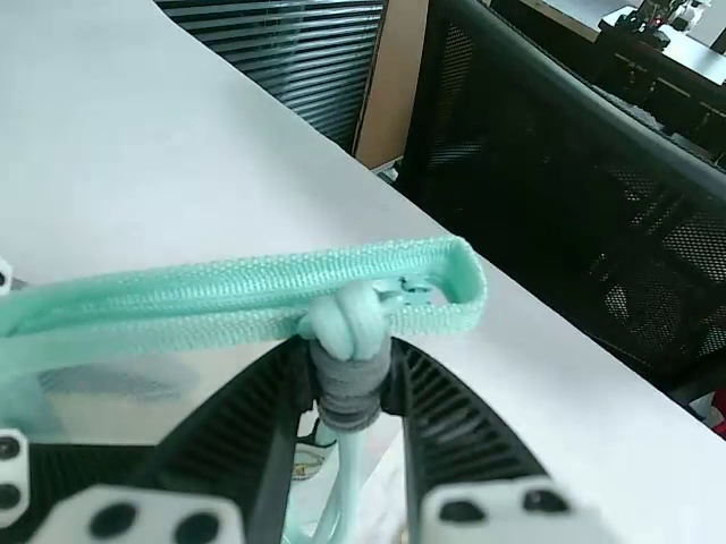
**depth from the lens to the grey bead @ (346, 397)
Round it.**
12 cm

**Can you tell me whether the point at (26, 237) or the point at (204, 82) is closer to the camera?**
the point at (26, 237)

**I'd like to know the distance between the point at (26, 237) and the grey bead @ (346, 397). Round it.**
33 cm

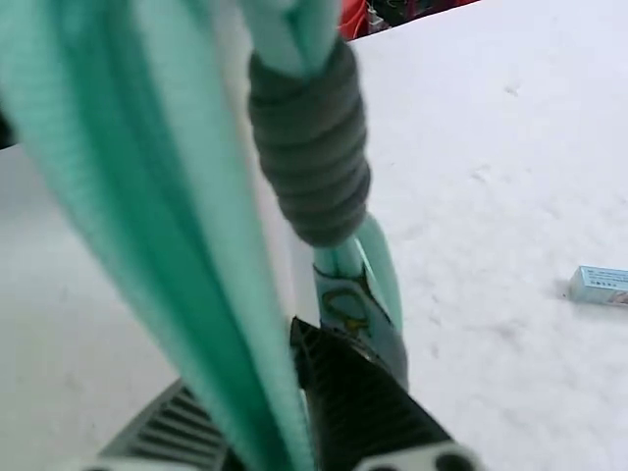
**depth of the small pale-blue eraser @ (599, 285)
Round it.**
26 cm

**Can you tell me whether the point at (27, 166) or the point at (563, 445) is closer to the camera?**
the point at (563, 445)

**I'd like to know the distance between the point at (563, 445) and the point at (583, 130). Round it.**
26 cm

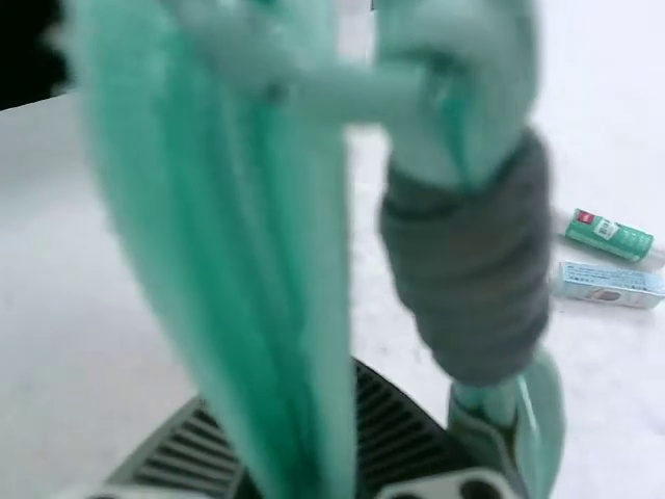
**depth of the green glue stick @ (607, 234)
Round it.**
30 cm

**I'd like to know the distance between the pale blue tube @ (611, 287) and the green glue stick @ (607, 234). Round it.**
4 cm

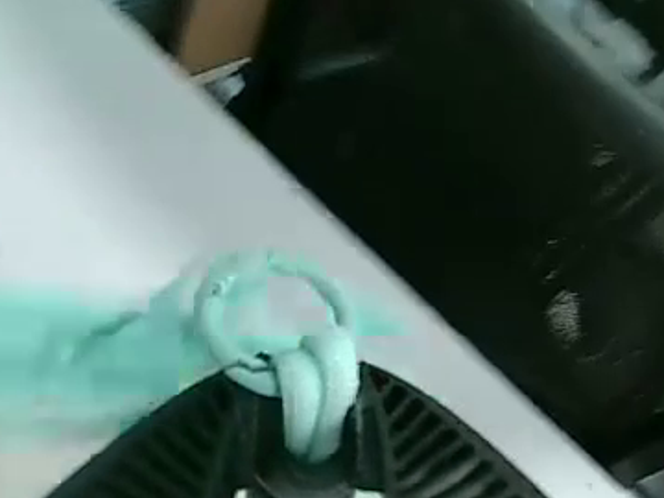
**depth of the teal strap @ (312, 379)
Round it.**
13 cm

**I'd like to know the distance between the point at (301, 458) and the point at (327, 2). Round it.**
41 cm

